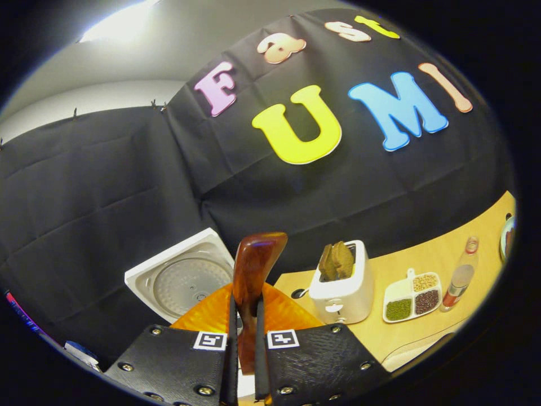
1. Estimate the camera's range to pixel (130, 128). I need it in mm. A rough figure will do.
836 millimetres.
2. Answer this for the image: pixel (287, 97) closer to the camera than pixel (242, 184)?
Yes.
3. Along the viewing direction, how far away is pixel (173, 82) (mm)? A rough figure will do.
1780 millimetres.
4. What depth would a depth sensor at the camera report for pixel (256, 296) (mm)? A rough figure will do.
103 millimetres.
